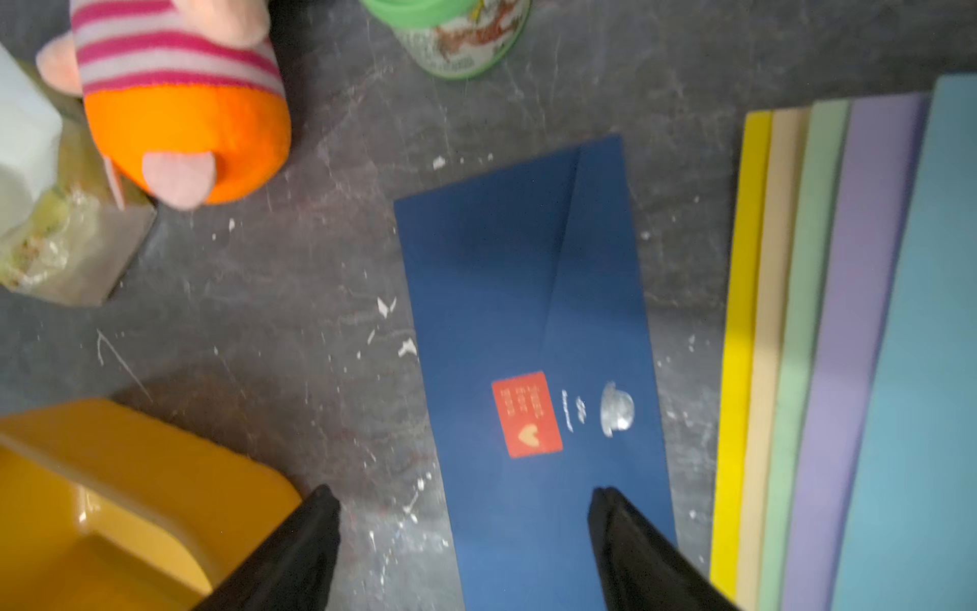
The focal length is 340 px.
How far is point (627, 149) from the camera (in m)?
0.14
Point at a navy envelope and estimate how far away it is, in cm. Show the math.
Location: (528, 318)
Opposite edges: (427, 402), (653, 366)
Size in the image = sqrt((653 - 427)**2 + (402 - 366)**2) = 229 px
Actual size ~ 11.1 cm
Depth = focal length * actual size / size in the image = 340 * 11.1 / 229 = 16.5 cm
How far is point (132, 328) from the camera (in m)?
0.24
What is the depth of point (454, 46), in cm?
13.4
